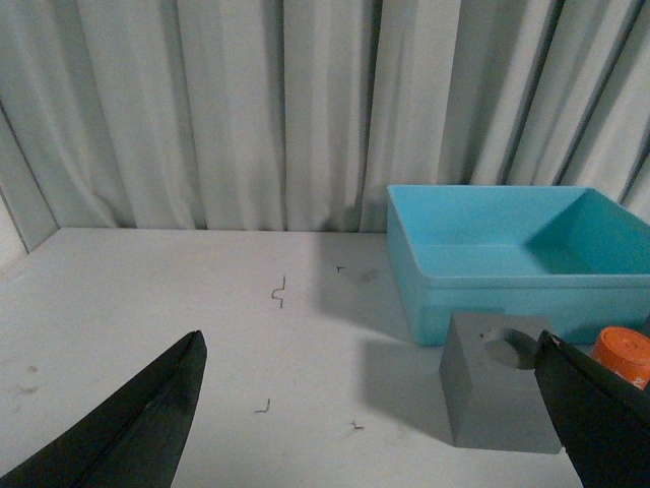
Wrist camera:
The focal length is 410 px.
**How much should the hand move in the plane normal to the approach direction to point right at the orange cylinder (inches)?**
9.8 inches right, then 7.1 inches down

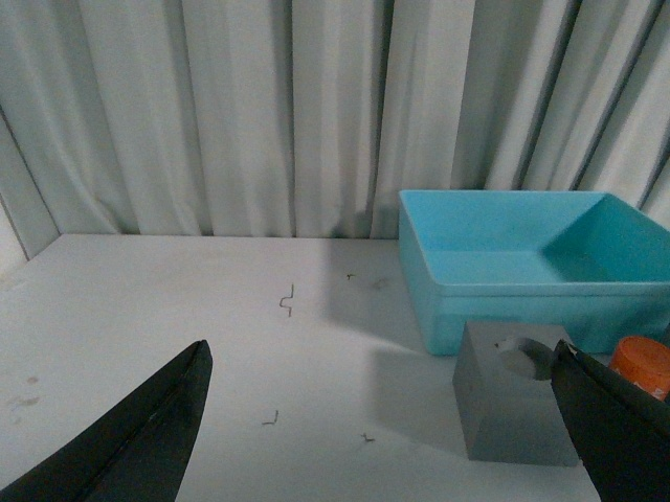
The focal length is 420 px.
**How much should the hand move in the plane normal to the approach direction to point right at the orange cylinder (inches)?**
9.8 inches right, then 7.1 inches down

